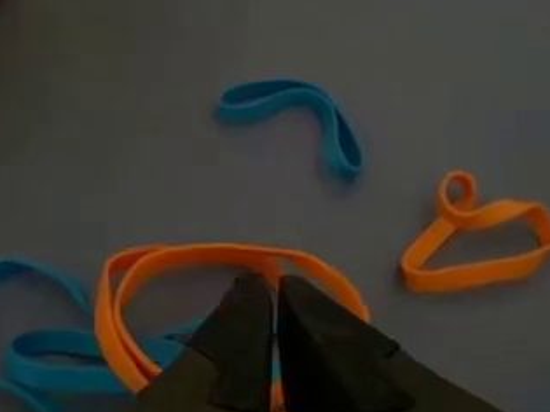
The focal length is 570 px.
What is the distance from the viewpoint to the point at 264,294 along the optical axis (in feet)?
0.32

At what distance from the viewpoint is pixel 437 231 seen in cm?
18.6

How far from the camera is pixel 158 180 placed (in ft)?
0.61

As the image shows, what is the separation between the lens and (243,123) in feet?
0.68

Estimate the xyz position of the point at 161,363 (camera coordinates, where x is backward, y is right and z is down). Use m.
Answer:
(-0.140, -0.029, 0.040)

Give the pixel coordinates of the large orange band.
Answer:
[185,262]

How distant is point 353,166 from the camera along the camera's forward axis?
0.19m

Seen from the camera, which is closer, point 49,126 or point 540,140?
point 49,126

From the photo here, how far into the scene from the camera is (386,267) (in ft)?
0.58

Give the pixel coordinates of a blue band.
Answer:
(20, 350)

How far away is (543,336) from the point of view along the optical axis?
171mm

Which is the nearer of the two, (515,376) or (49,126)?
(515,376)

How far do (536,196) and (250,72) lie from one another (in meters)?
0.11

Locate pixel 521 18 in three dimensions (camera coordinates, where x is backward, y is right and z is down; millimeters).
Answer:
(-269, 112, -86)

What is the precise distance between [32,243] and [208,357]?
0.382 feet

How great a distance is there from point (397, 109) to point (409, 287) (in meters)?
0.08

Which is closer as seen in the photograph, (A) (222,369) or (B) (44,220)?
(A) (222,369)

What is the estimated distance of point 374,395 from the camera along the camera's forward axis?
0.06 m

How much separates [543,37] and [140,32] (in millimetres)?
178
